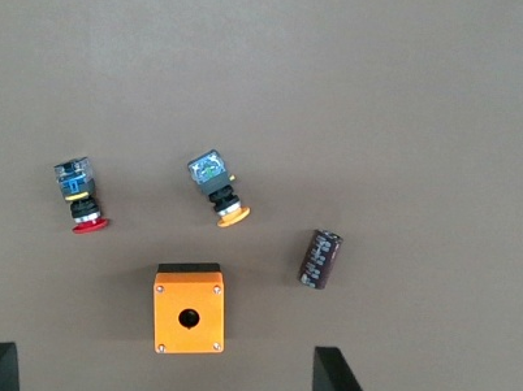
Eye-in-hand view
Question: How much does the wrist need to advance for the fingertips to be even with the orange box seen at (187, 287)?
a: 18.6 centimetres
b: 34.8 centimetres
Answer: b

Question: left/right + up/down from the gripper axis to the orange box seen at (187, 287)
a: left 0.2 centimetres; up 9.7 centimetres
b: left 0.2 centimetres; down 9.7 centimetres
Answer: b

